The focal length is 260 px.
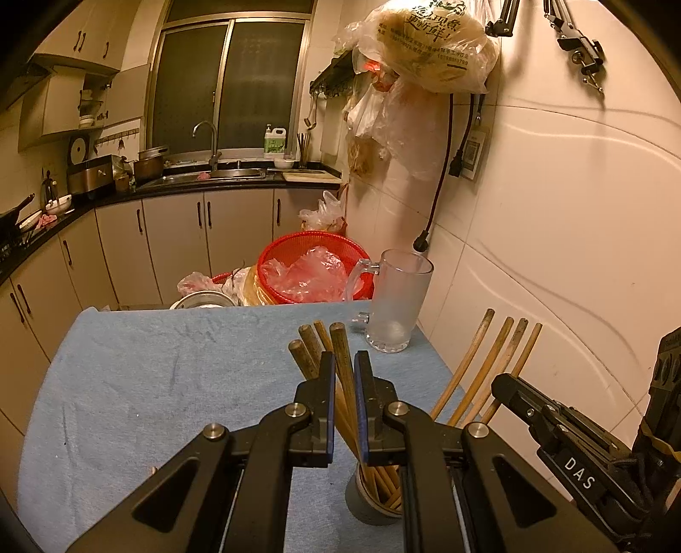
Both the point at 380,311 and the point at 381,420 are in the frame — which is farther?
the point at 380,311

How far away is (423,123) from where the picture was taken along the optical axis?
458 millimetres

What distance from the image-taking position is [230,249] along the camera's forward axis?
1.305m

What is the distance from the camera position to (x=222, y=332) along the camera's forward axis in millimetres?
392

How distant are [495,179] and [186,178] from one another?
1.471 m

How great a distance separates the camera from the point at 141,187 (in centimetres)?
106.4

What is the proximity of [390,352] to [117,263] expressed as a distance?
5.207 ft

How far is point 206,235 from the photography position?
1221mm

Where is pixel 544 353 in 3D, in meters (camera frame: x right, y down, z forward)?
(0.315, 0.094, 0.306)

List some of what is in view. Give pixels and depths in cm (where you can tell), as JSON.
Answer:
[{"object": "glass mug", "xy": [398, 311]}, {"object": "grey cup", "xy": [368, 498], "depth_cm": 14.7}]

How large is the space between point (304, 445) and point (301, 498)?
0.218 metres

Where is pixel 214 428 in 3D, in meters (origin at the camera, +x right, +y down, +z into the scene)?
(-0.039, 0.042, 0.066)

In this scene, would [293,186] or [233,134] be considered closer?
[293,186]

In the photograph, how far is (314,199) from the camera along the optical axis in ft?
4.164

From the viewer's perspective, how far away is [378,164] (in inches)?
32.89

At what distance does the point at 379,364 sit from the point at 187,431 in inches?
11.30

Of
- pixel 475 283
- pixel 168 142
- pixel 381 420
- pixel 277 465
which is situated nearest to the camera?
pixel 277 465

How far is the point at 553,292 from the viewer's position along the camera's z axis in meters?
0.292
